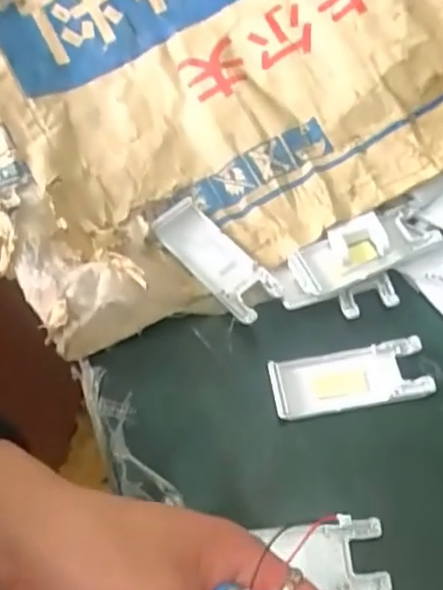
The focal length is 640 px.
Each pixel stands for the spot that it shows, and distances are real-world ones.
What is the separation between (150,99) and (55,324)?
21.8 centimetres

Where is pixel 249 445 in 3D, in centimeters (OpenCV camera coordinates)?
(1.8, 9.8, 42.5)

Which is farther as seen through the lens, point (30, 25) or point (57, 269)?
point (30, 25)

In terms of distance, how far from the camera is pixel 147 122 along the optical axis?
528 millimetres

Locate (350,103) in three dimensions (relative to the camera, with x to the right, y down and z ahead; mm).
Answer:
(98, -146, 480)

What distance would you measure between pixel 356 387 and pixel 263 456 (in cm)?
7.8

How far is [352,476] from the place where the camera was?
41.3 centimetres

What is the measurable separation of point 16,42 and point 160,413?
0.36 m

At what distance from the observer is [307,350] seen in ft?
1.47

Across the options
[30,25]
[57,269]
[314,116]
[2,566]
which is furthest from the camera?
[30,25]

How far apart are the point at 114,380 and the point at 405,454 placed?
201mm

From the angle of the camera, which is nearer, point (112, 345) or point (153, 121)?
point (112, 345)

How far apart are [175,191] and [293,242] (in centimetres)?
10.4

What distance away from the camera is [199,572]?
24.8 centimetres

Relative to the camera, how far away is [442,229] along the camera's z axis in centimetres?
47.6

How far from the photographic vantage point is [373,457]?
417mm

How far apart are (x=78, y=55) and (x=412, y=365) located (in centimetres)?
38.5

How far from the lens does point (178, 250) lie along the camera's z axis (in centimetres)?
48.0

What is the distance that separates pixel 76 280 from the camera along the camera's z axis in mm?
442

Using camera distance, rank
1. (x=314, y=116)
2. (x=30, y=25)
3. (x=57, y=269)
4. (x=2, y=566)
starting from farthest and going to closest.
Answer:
(x=30, y=25) > (x=314, y=116) > (x=57, y=269) > (x=2, y=566)

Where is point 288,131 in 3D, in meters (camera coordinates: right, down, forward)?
(0.053, -0.130, 0.503)

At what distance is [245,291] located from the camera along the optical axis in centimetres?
47.1

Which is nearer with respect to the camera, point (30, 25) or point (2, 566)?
point (2, 566)
